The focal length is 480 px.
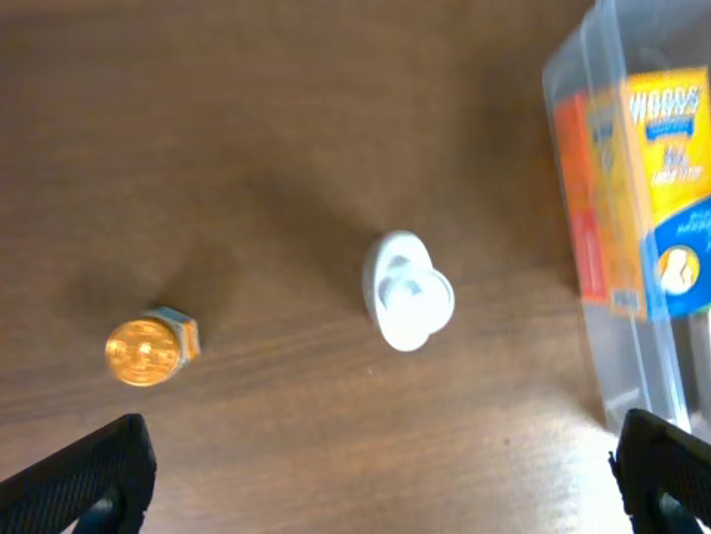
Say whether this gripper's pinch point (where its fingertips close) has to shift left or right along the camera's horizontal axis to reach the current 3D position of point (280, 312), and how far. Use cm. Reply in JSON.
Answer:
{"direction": "left", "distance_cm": 5.9}

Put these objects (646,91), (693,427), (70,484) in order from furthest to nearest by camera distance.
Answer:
(693,427) → (646,91) → (70,484)

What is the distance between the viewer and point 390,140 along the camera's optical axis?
1.145 ft

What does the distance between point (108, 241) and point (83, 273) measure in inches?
1.10

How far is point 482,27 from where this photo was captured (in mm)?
351

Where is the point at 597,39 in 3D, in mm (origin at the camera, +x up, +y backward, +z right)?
(130, -263, 138)

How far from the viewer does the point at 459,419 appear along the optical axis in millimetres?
349

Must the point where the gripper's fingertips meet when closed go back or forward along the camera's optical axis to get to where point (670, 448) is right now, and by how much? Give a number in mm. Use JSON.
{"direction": "back", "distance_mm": 17}

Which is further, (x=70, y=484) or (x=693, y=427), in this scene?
(x=693, y=427)

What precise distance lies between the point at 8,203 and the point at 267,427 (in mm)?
233

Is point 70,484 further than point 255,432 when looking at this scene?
No

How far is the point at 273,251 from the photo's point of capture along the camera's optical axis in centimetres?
34.7

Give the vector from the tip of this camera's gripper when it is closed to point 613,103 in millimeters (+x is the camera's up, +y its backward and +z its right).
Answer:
(128, -169, 142)

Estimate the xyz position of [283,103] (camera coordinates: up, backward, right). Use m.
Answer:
(0.117, -0.347, -0.051)

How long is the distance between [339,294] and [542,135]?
0.191m

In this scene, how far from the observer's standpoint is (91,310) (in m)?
0.344

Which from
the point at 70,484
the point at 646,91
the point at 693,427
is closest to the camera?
the point at 70,484

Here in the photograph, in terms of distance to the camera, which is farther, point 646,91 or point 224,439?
point 224,439

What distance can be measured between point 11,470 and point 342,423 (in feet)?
0.743

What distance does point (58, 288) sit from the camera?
0.343 metres

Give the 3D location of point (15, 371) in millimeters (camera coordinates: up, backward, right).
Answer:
(-71, -342, -231)

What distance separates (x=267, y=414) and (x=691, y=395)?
313mm

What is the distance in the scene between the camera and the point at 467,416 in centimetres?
34.9

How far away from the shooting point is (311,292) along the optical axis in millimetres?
348

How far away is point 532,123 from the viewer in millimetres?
350

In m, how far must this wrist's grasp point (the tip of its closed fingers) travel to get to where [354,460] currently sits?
0.273

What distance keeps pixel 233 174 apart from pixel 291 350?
0.431ft
